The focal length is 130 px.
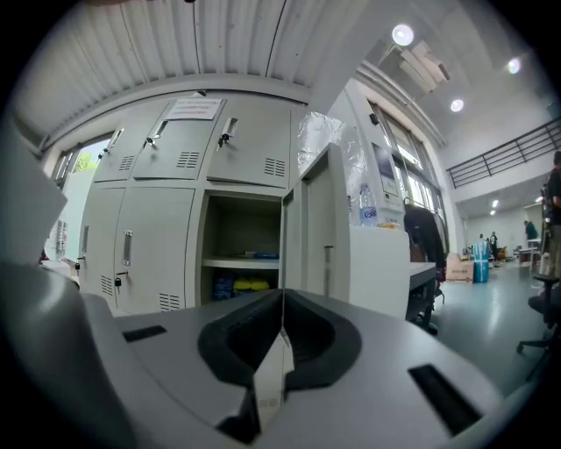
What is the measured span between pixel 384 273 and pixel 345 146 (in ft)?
2.099

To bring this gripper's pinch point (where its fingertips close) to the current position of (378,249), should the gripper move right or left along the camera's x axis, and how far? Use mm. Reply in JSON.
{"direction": "right", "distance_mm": 345}

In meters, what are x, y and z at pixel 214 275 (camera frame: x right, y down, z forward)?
(-0.327, 0.247, 0.570)

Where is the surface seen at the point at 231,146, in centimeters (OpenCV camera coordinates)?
(-17.0, -25.8, 39.0)

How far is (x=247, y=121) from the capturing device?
42.6 centimetres

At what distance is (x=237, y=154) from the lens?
39.2 centimetres

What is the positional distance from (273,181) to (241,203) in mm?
152

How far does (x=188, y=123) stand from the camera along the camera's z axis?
0.374 metres

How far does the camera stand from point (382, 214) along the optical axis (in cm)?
115.8

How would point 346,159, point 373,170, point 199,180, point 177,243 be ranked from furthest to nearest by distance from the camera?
1. point 373,170
2. point 346,159
3. point 199,180
4. point 177,243

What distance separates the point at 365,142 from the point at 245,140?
1.586 metres

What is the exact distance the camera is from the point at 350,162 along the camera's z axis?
593 millimetres

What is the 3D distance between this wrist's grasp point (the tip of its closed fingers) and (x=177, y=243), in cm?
36.1

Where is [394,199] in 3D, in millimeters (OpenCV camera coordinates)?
(1281, -282, 1235)

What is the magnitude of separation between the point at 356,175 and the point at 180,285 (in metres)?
0.793

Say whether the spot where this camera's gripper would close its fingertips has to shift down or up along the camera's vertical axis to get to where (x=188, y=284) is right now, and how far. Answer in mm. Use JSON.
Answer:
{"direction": "down", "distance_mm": 116}

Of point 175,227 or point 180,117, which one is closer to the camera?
point 175,227

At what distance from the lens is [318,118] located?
61.8 cm

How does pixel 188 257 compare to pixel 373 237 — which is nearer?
pixel 188 257

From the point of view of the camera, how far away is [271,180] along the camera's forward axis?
414mm

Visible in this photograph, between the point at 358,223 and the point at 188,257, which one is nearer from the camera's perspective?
the point at 188,257

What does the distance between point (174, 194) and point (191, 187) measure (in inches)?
2.27

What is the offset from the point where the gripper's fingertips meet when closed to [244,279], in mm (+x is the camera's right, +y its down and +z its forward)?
(-187, 224, 517)

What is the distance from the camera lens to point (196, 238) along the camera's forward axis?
33.3cm

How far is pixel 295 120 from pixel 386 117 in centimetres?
383.2

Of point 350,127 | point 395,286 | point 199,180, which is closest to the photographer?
point 199,180

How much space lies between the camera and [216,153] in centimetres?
37.3
